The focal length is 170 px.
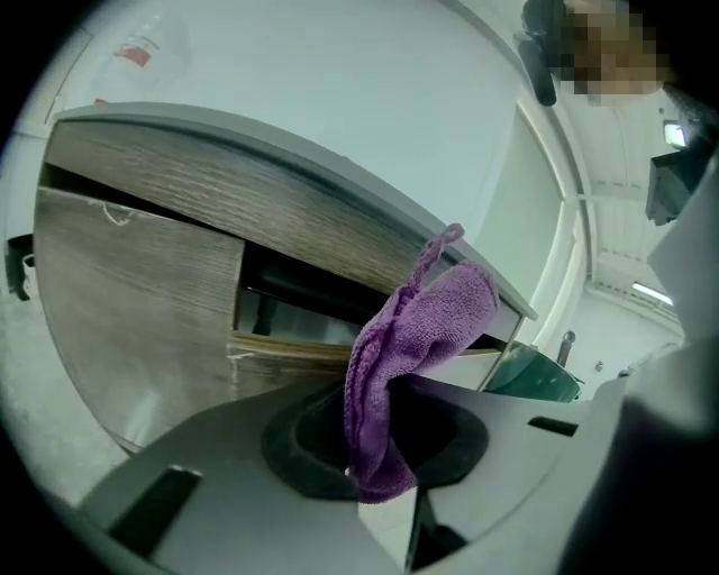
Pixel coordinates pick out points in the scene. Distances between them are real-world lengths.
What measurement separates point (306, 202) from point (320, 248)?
32 millimetres

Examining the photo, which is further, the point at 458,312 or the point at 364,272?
the point at 364,272

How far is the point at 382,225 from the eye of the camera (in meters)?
0.119

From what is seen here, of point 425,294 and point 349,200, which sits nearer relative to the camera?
point 425,294

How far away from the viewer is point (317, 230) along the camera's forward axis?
0.108 meters

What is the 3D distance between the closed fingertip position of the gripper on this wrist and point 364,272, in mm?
68

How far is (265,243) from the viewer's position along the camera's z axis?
10.0 cm

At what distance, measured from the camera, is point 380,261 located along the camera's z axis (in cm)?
12.8

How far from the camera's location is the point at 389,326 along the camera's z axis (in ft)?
0.257

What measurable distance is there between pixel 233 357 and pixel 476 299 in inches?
5.78

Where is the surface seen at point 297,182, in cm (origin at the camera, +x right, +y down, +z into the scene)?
(-4.2, -6.7, 9.3)

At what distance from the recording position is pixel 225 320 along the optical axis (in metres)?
0.103

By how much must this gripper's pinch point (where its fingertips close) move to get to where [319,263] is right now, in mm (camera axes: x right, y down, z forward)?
(-39, -71, 5)

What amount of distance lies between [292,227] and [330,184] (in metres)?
0.037

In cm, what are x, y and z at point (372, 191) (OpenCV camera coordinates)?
(0.5, -6.1, 9.8)

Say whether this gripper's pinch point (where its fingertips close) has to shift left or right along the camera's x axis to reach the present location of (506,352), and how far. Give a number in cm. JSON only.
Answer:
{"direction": "right", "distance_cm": 25.6}

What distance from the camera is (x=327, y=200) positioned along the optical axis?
0.103m

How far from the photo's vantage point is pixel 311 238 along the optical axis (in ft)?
0.354

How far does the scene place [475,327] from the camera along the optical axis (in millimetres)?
77

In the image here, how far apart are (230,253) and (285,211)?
0.152 feet

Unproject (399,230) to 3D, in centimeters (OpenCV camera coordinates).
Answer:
(2.7, -4.4, 12.4)

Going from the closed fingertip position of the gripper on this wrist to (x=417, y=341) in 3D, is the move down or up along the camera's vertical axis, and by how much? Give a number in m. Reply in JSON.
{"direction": "up", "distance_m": 0.028}

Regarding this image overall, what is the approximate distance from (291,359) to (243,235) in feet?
0.293

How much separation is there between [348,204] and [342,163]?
0.027 m

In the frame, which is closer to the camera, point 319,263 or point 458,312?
point 458,312
